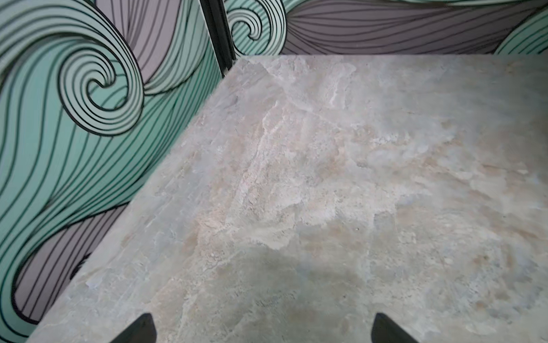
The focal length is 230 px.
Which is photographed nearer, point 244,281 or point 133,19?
point 244,281

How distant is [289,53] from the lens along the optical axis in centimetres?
46.7

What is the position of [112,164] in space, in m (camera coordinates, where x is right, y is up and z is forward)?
(-0.216, 0.008, 0.297)

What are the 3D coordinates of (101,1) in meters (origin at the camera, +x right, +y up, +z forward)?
(-0.199, 0.181, 0.270)

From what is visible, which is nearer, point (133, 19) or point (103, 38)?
point (103, 38)

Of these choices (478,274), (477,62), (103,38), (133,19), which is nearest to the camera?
(478,274)

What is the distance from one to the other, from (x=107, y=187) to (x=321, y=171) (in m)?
0.275

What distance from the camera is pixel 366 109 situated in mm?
316

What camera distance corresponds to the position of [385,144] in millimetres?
273

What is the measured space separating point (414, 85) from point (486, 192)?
17.2 cm

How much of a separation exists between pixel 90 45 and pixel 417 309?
0.398 m

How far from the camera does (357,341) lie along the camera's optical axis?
0.157 metres

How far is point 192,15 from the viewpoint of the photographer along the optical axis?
16.26 inches

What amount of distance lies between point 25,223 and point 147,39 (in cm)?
26.1

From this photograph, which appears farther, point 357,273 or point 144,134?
point 144,134

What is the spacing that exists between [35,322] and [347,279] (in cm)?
33.3

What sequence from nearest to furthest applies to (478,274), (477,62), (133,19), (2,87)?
(478,274) → (2,87) → (133,19) → (477,62)

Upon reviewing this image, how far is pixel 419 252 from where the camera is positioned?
0.191 metres

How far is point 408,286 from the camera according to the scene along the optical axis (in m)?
0.176

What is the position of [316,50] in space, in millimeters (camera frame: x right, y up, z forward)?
(76, 206, 449)

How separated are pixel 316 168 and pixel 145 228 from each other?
0.199 meters

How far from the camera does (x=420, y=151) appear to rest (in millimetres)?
259

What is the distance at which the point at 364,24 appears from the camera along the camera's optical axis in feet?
1.323
